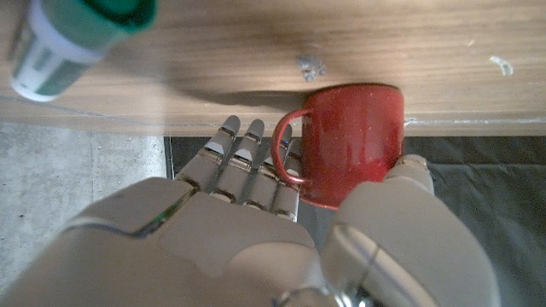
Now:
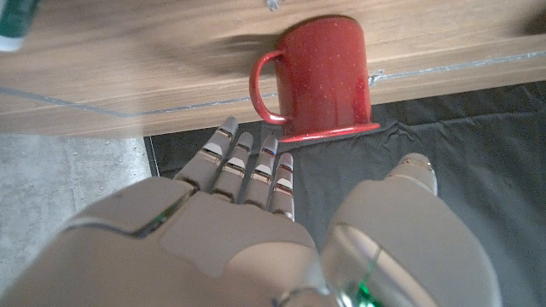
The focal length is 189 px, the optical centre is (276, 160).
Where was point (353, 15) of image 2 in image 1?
[395, 85]
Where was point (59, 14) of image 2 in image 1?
[98, 68]
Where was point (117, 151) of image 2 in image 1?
[137, 147]
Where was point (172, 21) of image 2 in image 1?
[205, 78]
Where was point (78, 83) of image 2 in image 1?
[110, 105]
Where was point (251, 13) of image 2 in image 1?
[285, 78]
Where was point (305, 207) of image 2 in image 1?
[313, 230]
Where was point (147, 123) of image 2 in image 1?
[168, 130]
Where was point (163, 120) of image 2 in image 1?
[184, 130]
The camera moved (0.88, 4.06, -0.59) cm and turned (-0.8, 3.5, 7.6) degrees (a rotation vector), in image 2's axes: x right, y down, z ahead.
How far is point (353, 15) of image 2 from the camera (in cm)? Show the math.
Match in image 1: (395, 85)
Lens distortion: small, but non-square pixels can throw off triangulation
Depth by eye ≈ 14.2 cm
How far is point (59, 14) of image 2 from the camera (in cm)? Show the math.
Match in image 1: (98, 68)
Lens distortion: small, but non-square pixels can throw off triangulation
Depth by eye ≈ 10.7 cm
